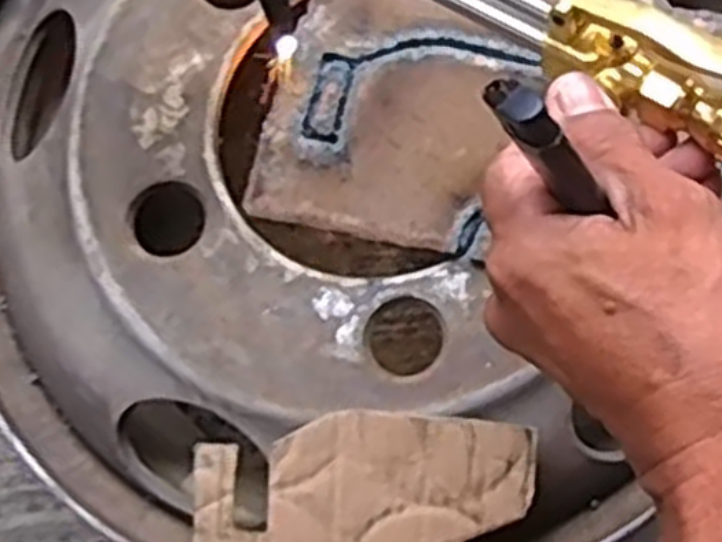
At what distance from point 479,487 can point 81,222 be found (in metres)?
0.22

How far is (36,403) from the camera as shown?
0.55 meters

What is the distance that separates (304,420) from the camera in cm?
47.3

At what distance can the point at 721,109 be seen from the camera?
0.33 metres

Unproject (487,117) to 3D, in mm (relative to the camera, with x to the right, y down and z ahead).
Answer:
(59, -70, 468)

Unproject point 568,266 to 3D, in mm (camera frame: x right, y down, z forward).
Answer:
(58, -1, 283)

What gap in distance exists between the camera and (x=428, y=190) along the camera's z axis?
0.47 m

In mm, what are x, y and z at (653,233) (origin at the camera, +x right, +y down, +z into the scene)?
(82, -10, 278)

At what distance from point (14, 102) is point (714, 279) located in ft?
1.37

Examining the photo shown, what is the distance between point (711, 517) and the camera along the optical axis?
0.26m

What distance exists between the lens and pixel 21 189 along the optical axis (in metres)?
0.55

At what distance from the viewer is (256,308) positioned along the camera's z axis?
488 millimetres

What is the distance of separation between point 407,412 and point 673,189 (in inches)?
8.08

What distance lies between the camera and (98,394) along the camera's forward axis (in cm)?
52.1

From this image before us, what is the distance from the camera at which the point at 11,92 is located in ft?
1.93

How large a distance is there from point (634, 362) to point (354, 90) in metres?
0.25

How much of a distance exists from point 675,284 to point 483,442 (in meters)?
0.19

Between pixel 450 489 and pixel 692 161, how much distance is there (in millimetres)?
193
